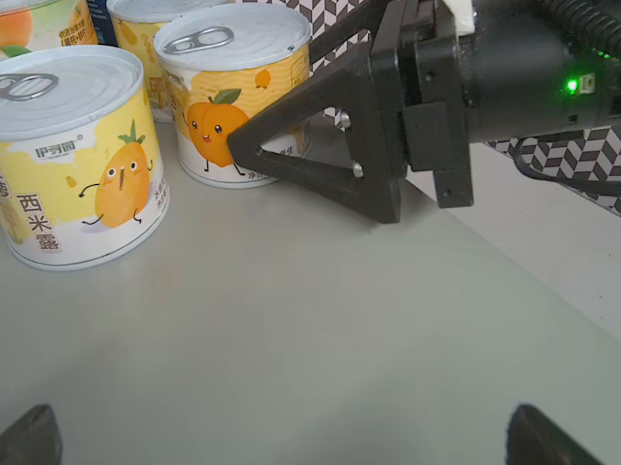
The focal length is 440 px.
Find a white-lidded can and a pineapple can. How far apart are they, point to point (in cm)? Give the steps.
White-lidded can: at (52, 120), depth: about 16.1 cm
Pineapple can: at (146, 3), depth: about 25.8 cm
Offset across the image: about 7.4 cm
Depth offset = 25.8 - 16.1 = 9.7 cm
Total distance = sqrt(offset across the image^2 + depth offset^2) = sqrt(7.4^2 + 9.7^2) = 12.2 cm
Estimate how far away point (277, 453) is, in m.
0.131
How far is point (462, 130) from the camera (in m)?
0.158
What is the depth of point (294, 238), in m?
0.197
